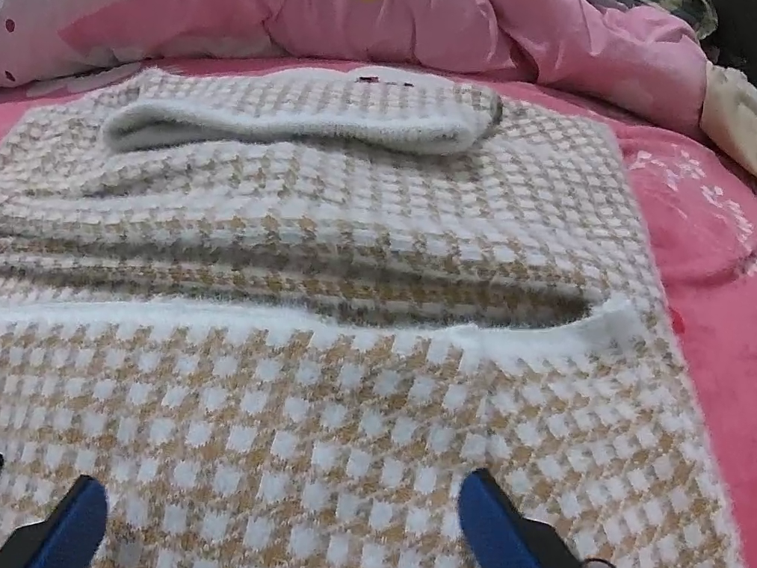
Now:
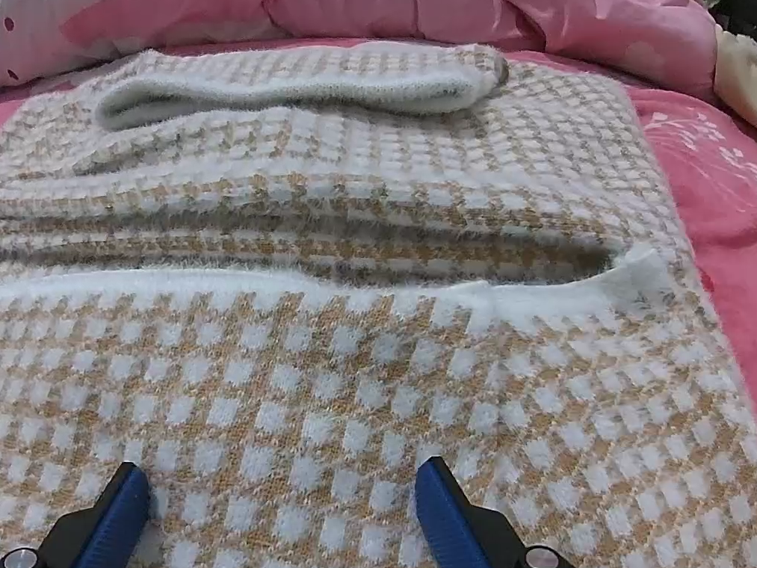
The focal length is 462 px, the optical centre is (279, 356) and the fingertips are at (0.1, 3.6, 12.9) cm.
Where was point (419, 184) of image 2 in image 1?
[420, 234]
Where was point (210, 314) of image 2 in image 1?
[225, 348]
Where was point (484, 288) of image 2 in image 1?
[474, 331]
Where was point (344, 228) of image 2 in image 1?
[347, 270]
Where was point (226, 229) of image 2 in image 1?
[236, 264]
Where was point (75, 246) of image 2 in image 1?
[86, 269]
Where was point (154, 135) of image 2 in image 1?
[164, 163]
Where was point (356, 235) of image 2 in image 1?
[357, 277]
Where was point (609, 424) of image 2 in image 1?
[581, 458]
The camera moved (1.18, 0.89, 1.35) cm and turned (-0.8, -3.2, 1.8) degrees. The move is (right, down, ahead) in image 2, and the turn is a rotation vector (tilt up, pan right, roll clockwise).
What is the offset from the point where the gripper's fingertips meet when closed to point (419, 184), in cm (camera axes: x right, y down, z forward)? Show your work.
Match in image 1: (420, 234)
Lens distortion: too large to triangulate
Depth by eye ≈ 14.6 cm
Right of the camera ≈ 4.8 cm
Down from the camera ≈ -5.9 cm
Offset = (right, down, depth) − fingertips = (4.8, -5.9, 14.6) − (0.1, 3.6, 12.9) = (4.7, -9.5, 1.7) cm
Between the fingers? no
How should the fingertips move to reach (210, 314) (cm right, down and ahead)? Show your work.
Match in image 1: (225, 348)
Lens distortion: small
Without the rotation = (225, 348) rotated by (0.8, 3.2, -1.8) degrees = (251, 343)
Disparity in x = 251 − 210 = 41 px
Pixels from centre = 251 − 279 = -28 px
Depth = (focal length × move right − pixels from centre × move ahead) / disparity = (462 × 1.18 − (-28) × 1.35) / 41 = (545.16 − (-37.8)) / 41 = 582.96 / 41 = 14.2 cm
Right of the camera = (x − centre x) × depth / focal length = (210 − 279) × 14.2 / 462 = -2.1 cm
Down from the camera = (y − centre y) × depth / focal length = (314 − 356) × 14.2 / 462 = -1.3 cm
Offset = (right, down, depth) − fingertips = (-2.1, -1.3, 14.2) − (0.1, 3.6, 12.9) = (-2.2, -4.9, 1.3) cm
Between the fingers? no
